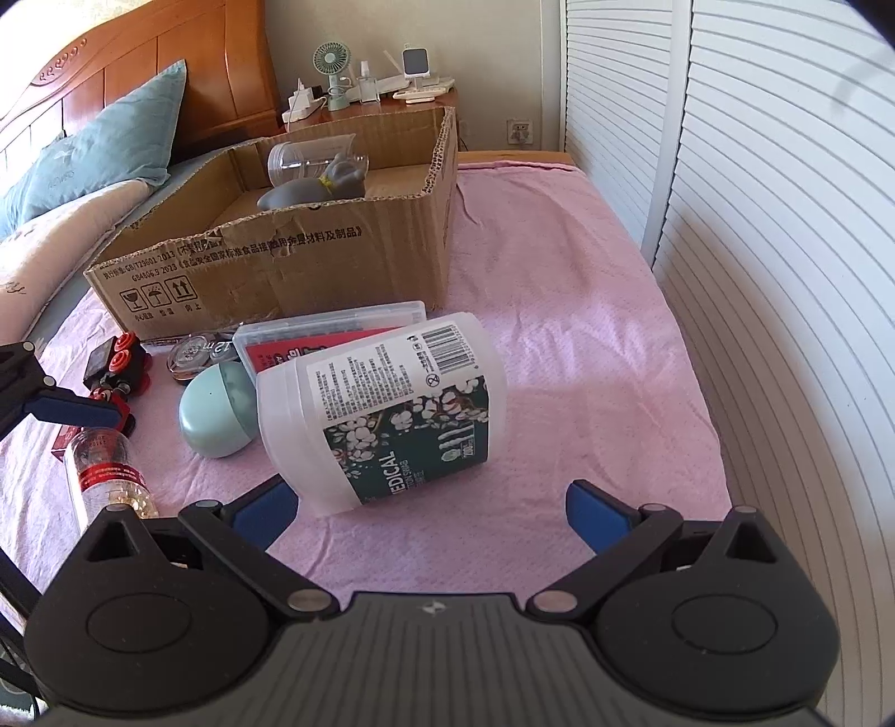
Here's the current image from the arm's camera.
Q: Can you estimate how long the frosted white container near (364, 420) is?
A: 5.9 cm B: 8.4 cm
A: B: 8.4 cm
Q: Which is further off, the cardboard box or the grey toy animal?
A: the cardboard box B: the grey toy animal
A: B: the grey toy animal
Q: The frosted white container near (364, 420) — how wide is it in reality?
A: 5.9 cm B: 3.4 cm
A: A: 5.9 cm
